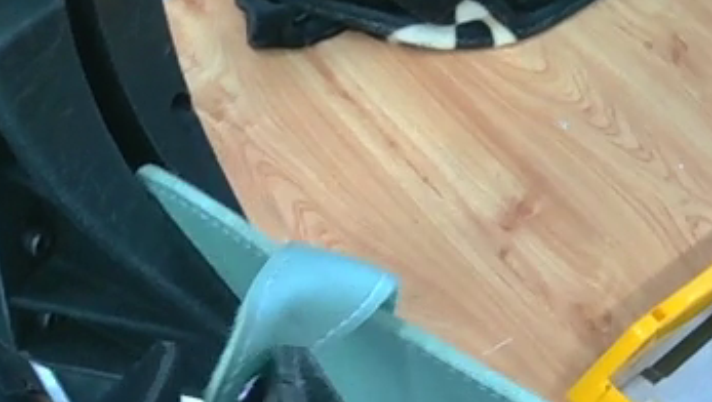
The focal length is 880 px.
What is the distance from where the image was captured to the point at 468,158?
0.641 meters

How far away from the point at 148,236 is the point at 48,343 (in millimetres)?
51

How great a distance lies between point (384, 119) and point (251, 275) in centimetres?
47.6

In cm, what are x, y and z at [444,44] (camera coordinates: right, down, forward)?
(6.3, -11.6, 67.3)

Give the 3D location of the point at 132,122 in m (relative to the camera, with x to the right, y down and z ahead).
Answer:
(-0.048, -0.017, 0.185)

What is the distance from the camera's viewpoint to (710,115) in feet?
2.134

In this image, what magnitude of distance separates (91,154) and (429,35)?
51.9 cm

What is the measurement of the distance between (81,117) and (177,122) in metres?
0.029

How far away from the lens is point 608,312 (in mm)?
584

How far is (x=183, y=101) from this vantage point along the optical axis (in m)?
0.197

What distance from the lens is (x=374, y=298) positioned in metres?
0.161

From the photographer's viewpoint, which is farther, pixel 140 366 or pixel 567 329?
pixel 567 329

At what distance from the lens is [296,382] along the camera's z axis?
12.4 centimetres

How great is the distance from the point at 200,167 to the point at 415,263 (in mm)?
413

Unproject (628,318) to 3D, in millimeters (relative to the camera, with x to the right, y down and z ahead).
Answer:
(173, 76, 582)

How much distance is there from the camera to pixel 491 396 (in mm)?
162

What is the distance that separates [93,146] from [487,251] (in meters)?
0.458

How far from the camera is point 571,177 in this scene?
24.84 inches

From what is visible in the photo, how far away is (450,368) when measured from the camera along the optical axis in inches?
6.37
